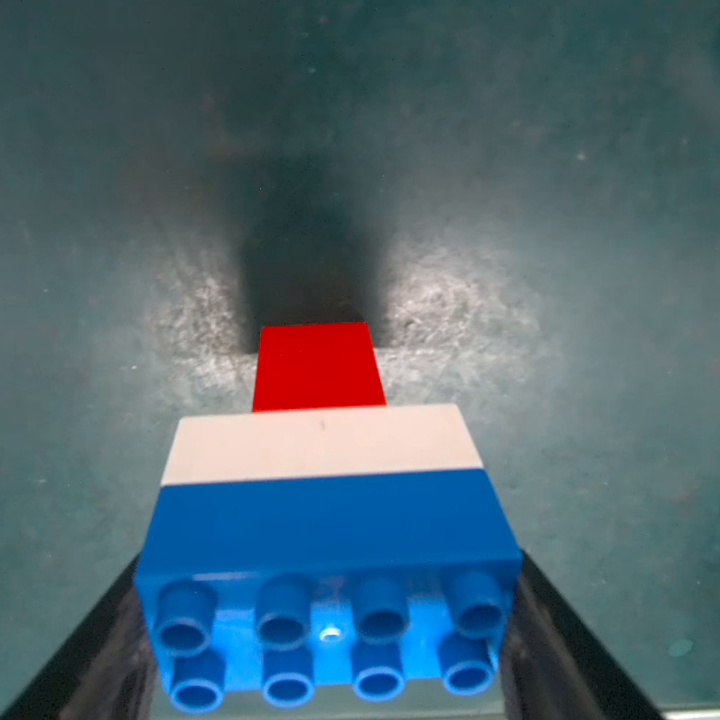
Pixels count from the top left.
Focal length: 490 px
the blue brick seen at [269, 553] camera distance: 7.7 cm
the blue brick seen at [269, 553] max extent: 5.9 cm
